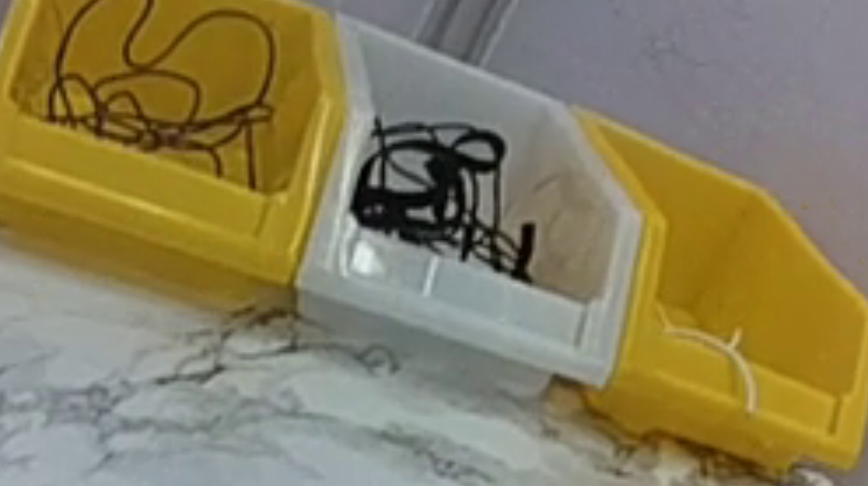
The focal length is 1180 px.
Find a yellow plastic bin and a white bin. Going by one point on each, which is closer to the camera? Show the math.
Yellow plastic bin: pixel (162, 96), depth ≈ 49.3 cm
White bin: pixel (404, 295), depth ≈ 40.2 cm
Compare the depths: 40.2 < 49.3
Closer to the camera: white bin
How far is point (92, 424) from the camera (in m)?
0.316
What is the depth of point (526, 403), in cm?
45.0
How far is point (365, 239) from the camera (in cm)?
40.2
